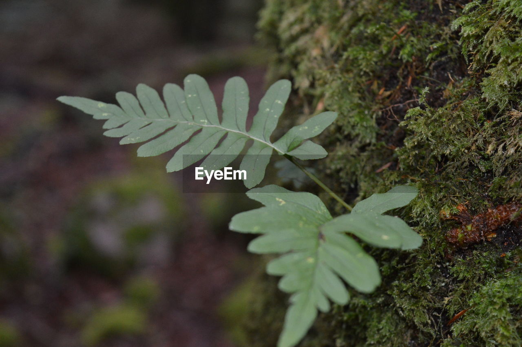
the fern stem camera depth ... 23.5 cm
